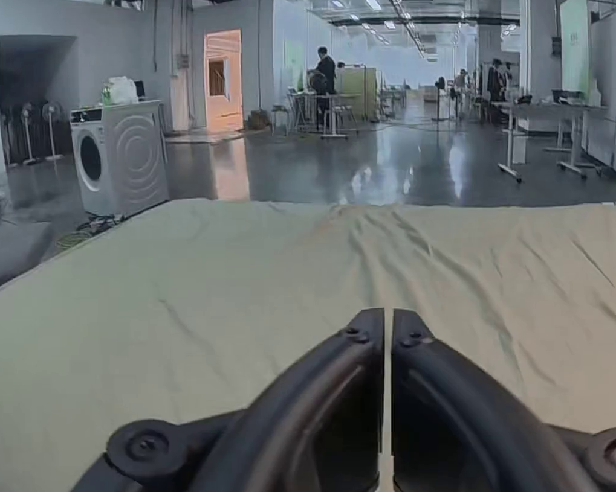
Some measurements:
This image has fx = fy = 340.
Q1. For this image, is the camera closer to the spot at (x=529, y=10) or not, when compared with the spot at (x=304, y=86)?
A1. Yes

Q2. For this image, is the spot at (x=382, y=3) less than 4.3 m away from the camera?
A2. No

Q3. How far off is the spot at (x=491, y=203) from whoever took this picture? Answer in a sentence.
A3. The estimated depth of the spot at (x=491, y=203) from the camera is 2.31 m.

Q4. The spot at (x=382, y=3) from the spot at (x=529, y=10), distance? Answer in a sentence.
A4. From the spot at (x=382, y=3) to the spot at (x=529, y=10) it is 3.41 m.

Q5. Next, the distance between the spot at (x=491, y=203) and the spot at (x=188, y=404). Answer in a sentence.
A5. The segment joining the spot at (x=491, y=203) and the spot at (x=188, y=404) has a length of 2.47 m.

